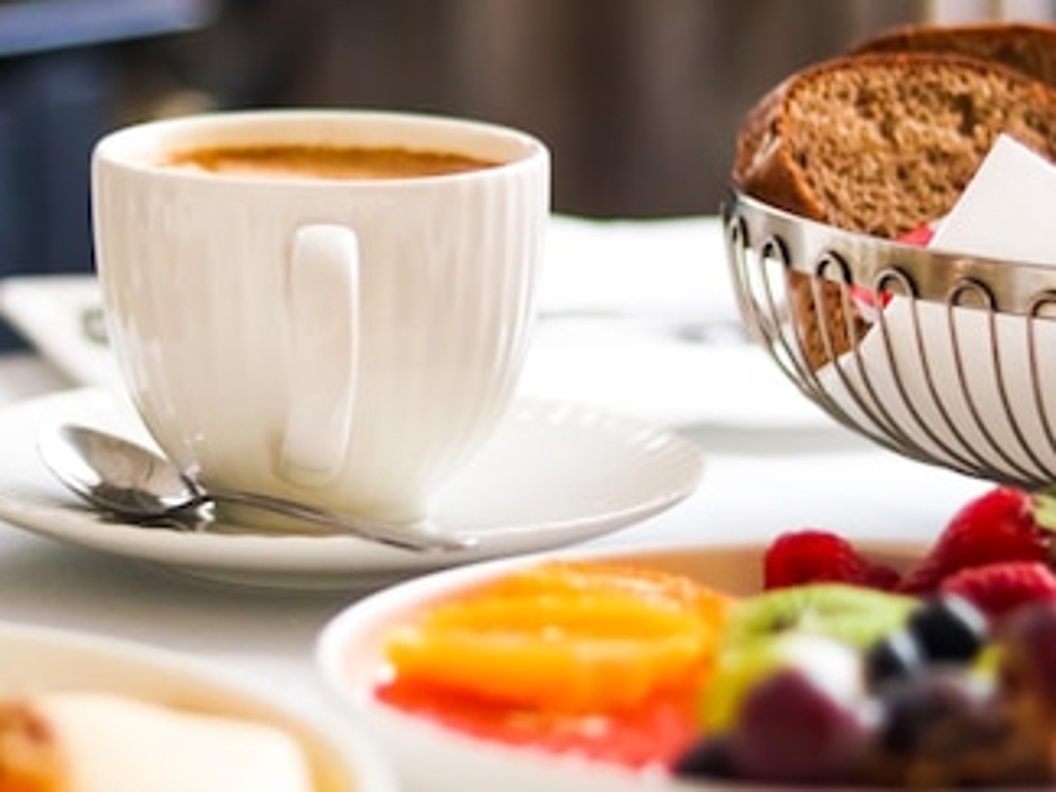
The camera's distance to the white coffee cup comes out to 95.8 centimeters.
At its longest, the raspberry near (822,562) measures roughly 2.5 centimeters.
A gripper closing on the white coffee cup needs an opening of about 8.6 centimeters.
Of the orange slice near (565,637) and the white saucer near (487,500), the more distant from the viewpoint is the white saucer.
Taking depth into account, the white saucer near (487,500) and the orange slice near (565,637) are 16.7 centimeters apart.
